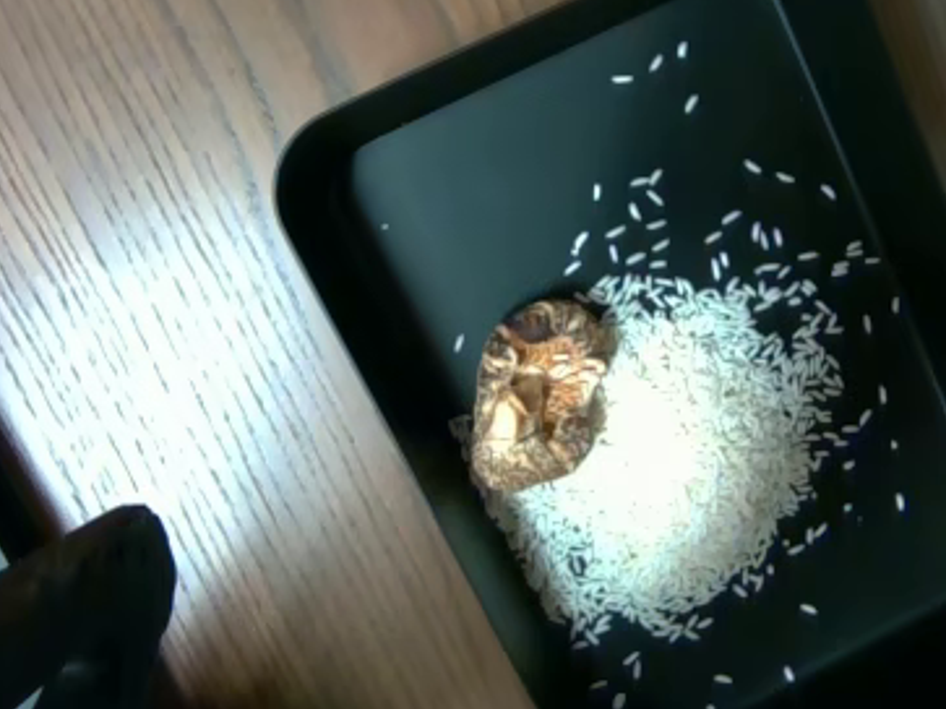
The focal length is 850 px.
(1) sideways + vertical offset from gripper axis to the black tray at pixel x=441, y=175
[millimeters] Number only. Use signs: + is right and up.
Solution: -43, -32
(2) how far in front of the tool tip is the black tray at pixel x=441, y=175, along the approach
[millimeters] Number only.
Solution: 195
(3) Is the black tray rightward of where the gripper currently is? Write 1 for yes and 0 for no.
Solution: 0
